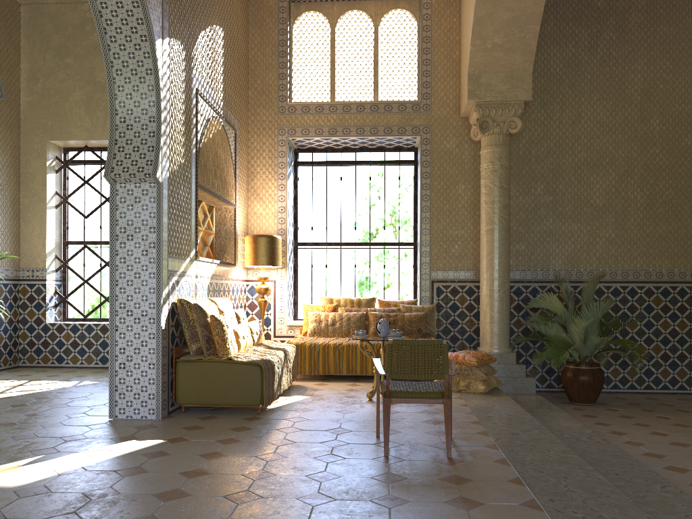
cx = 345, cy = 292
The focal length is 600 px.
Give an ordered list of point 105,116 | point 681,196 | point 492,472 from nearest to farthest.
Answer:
point 492,472, point 681,196, point 105,116

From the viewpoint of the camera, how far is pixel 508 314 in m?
11.7

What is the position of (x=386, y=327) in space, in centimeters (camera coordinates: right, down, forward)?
(63, 54, 939)

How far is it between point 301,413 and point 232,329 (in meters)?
1.57

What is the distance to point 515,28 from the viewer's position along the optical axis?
10.8m

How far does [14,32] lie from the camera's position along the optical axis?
1293cm

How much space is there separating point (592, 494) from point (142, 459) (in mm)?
4222

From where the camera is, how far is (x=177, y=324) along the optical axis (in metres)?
8.52

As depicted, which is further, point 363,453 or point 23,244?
point 23,244

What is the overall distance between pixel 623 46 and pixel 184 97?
29.8ft

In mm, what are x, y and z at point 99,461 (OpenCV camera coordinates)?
(-2452, 1671, 5941)

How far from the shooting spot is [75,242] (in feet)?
44.9

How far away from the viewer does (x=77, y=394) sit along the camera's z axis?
32.1ft

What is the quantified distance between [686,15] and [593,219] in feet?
14.9

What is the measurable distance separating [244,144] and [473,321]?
6031 millimetres

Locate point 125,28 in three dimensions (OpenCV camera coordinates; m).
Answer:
(-2.76, -3.30, 7.48)

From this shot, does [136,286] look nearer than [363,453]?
No

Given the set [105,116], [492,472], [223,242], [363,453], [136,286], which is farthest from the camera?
[105,116]

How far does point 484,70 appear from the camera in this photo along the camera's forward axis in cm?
1134

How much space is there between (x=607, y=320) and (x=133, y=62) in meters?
9.09

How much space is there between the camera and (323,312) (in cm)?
1209

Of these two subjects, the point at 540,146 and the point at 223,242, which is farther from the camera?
the point at 540,146

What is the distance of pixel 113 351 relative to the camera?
25.7ft
